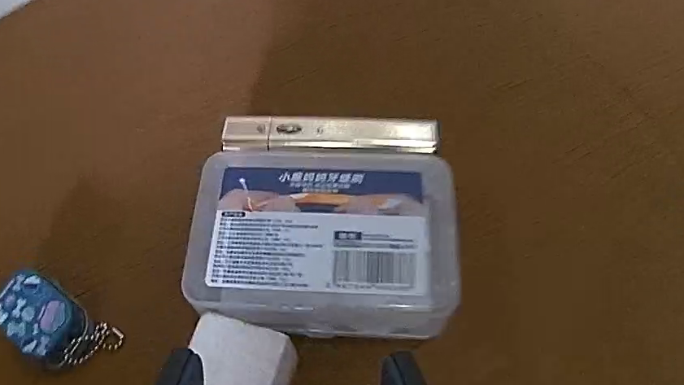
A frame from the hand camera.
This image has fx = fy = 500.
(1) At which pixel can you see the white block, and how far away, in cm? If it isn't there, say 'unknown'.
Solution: (246,382), 15 centimeters
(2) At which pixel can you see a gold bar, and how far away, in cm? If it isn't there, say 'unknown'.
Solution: (328,135), 18 centimeters
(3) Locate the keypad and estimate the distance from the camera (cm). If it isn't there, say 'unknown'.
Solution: unknown
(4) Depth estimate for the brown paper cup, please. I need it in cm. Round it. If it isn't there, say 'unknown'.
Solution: unknown
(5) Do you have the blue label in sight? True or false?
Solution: True.
